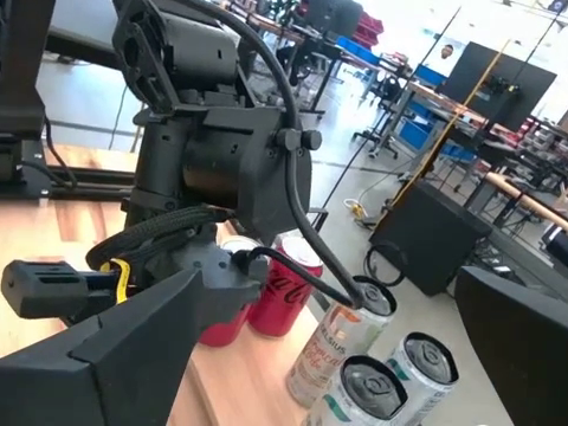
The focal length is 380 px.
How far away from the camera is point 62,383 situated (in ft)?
0.18

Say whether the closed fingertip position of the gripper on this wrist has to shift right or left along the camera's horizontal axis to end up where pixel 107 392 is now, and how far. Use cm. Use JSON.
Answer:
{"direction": "left", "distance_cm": 4.4}

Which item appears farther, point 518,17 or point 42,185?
point 518,17

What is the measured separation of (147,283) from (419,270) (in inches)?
96.56

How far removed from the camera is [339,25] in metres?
4.45

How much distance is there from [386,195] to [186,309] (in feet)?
12.26

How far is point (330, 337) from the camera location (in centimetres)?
38.1

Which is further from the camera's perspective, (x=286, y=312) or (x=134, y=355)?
(x=286, y=312)

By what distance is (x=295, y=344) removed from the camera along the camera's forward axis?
1.627 feet

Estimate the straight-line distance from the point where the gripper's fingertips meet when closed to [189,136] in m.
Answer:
0.18

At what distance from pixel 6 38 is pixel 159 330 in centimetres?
50.5

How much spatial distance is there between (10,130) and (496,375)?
24.12 inches

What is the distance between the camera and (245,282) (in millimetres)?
259

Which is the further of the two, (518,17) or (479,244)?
(518,17)

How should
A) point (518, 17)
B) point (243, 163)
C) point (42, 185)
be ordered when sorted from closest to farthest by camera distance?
point (243, 163)
point (42, 185)
point (518, 17)

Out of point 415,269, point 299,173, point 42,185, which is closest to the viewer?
point 299,173

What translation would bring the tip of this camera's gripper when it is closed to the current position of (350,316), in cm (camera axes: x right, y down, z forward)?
(4.9, 7.9, 25.4)

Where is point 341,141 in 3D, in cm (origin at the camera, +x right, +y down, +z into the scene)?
(69.4, -86.0, 460.0)

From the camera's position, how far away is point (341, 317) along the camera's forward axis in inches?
14.57

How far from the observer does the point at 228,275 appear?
0.840 ft

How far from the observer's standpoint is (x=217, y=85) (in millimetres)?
273

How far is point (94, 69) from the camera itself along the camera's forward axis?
3443mm

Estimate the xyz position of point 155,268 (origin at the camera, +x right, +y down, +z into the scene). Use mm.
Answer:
(-86, 37, 260)

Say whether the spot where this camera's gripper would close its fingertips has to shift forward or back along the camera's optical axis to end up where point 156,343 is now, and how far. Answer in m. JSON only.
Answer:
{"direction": "back", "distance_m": 0.029}

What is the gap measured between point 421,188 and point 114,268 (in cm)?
242.5

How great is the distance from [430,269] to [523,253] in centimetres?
57.3

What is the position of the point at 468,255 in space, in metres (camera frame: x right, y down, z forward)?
(1.123, 0.256, 2.292)
